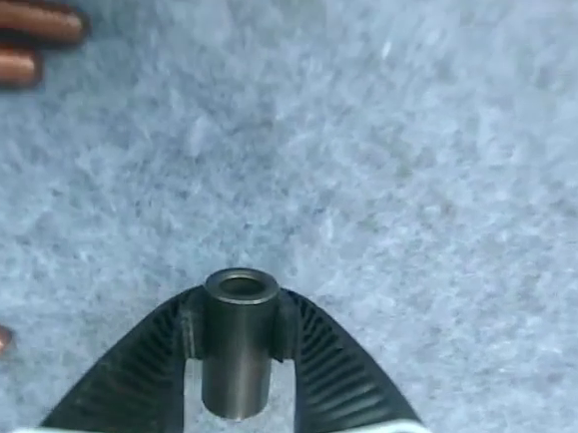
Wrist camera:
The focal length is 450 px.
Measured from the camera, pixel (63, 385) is 14.9 centimetres away.
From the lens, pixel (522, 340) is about 14.1 centimetres away.
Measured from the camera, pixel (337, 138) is 12.5 centimetres away.
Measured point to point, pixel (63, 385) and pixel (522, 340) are 14.9 centimetres apart.
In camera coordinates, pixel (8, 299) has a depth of 14.0 centimetres.
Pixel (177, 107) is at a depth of 12.5 centimetres.
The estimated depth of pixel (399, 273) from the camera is 13.6 centimetres.
